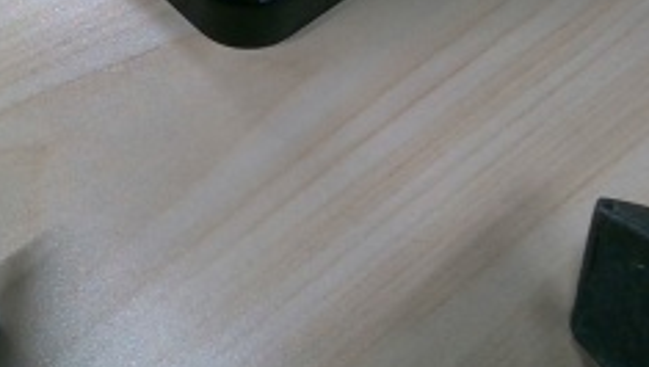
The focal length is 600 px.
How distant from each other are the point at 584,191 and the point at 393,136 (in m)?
0.036

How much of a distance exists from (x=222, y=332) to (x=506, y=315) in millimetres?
47

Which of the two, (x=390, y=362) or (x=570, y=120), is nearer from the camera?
(x=390, y=362)

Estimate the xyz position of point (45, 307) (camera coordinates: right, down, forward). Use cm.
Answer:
(-4.6, 2.1, 9.3)

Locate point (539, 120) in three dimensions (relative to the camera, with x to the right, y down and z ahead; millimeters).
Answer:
(41, -12, 124)

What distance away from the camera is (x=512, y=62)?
0.129 m

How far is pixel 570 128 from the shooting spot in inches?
4.89

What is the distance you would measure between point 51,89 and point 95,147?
0.054 feet

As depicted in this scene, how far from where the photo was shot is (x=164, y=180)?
10.6 centimetres

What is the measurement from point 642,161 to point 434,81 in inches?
1.60

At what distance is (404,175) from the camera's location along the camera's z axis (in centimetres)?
11.4

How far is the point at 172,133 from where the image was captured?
0.111m

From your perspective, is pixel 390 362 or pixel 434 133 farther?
pixel 434 133

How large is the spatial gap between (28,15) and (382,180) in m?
0.080

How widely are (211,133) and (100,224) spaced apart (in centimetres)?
2.7

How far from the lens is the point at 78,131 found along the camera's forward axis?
0.108m

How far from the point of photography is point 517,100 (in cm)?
12.5

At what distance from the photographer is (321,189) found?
4.35 inches

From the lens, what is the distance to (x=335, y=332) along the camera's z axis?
0.100 meters

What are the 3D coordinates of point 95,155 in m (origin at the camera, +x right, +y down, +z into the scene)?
(-0.043, -0.005, 0.106)
